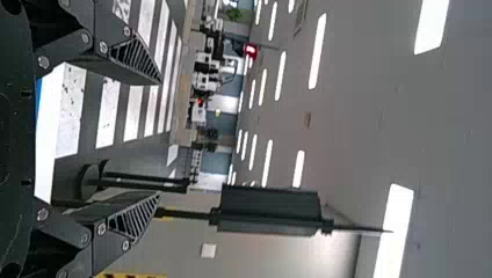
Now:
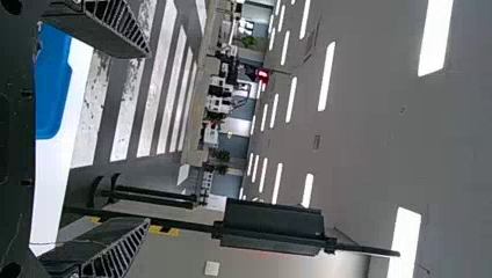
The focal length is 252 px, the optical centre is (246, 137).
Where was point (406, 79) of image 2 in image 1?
[402, 56]
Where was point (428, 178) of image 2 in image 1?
[421, 157]
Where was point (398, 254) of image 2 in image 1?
[391, 231]
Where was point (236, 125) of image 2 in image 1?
[224, 102]
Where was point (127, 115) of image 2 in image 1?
[110, 98]
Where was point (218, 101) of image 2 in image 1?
[205, 78]
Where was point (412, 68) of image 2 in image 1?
[408, 45]
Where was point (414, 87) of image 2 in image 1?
[411, 64]
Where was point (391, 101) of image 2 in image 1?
[385, 78]
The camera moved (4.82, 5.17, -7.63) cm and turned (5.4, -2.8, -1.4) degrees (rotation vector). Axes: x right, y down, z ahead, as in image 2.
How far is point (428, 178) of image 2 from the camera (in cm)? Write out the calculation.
Match in image 1: (421, 157)
Lens distortion: small
With the camera's turn undone = (421, 157) rotated by (-5.4, 2.8, 1.4) degrees = (442, 187)
Parallax in x = 442 − 428 = 14 px
Pixels from centre = 442 − 246 = 196 px
Depth = (focal length × move right − pixels from centre × move ahead) / parallax = (252 × 4.82 − 196 × (-7.63)) / 14 = (1214.64 − (-1495.48)) / 14 = 2710.12 / 14 = 193.6 cm
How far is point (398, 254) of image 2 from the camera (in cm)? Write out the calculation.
Match in image 1: (391, 231)
Lens distortion: small
With the camera's turn undone = (391, 231) rotated by (-5.4, 2.8, 1.4) degrees = (412, 267)
Parallax in x = 412 − 398 = 14 px
Pixels from centre = 412 − 246 = 166 px
Depth = (focal length × move right − pixels from centre × move ahead) / parallax = (252 × 4.82 − 166 × (-7.63)) / 14 = (1214.64 − (-1266.58)) / 14 = 2481.22 / 14 = 177.2 cm
